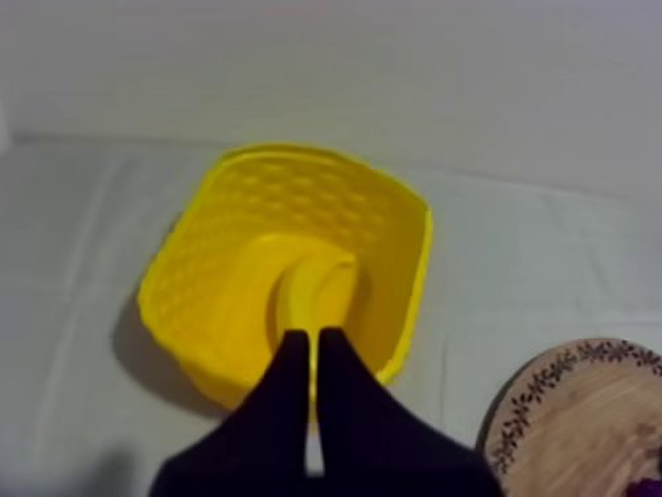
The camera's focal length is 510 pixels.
Query: What's the 3D distance the yellow basket at pixel (208, 251) to the banana at pixel (319, 284)?
Result: Roughly 0.111 m.
Query: I'm trying to tell which is farther from the camera, the yellow basket at pixel (208, 251) or the spot at pixel (362, 132).
Result: The spot at pixel (362, 132) is the farther one.
Query: If I'm looking through this camera, how far away is the banana at pixel (319, 284)?
Result: It's roughly 0.486 m from the lens.
Query: From where this photo was taken, how far away is the spot at pixel (287, 56)?
Result: That's 0.525 m.
Query: Camera-to-spot at pixel (98, 136) range?
Result: Its depth is about 0.596 m.
Query: Based on this photo, what's the distance between the spot at pixel (460, 364) and the spot at pixel (287, 56)?
Result: It comes to 0.364 m.
